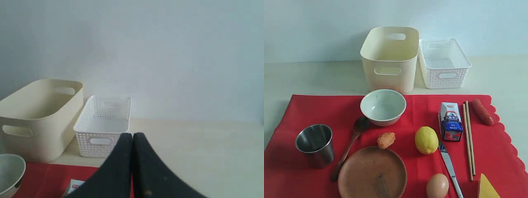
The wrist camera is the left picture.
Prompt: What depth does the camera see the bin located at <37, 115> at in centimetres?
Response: 68.2 cm

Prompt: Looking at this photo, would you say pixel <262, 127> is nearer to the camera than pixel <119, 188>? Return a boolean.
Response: false

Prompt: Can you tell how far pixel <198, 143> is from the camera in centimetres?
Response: 62.1 cm

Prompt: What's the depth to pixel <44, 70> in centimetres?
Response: 68.3 cm

